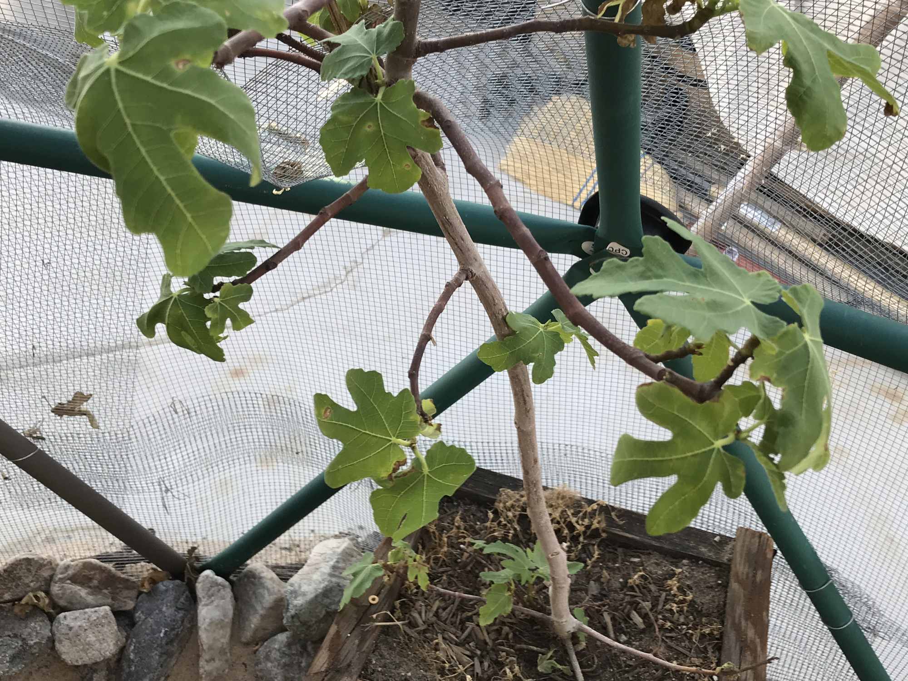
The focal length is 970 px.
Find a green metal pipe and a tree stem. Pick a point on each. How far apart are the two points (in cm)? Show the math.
Green metal pipe: pixel (325, 492), depth ≈ 166.5 cm
Tree stem: pixel (516, 386), depth ≈ 119.8 cm
Gap in the image plane ≈ 36.3 cm
Depth gap = 166.5 − 119.8 = 46.7 cm
Distance = √(gap in the image plane² + depth gap²) = √(36.3² + 46.7²) = 59.1 cm
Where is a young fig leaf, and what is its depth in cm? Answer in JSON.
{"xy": [698, 287], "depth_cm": 82.0}
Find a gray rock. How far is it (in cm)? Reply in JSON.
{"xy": [318, 588], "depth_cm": 175.0}
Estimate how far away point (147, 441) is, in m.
1.851
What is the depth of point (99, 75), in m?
0.747
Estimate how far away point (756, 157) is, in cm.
135.0
